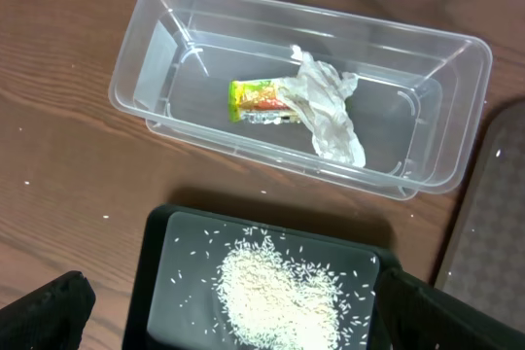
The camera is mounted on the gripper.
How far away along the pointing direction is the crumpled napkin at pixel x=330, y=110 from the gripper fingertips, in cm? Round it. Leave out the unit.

24

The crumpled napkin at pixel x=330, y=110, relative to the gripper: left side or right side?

right

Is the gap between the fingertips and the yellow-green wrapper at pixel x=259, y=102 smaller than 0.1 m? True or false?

False

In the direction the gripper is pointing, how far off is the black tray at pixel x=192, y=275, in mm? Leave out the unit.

216

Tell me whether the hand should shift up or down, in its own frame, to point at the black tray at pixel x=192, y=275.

down

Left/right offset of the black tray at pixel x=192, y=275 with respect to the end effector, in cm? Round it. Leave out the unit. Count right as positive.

-5

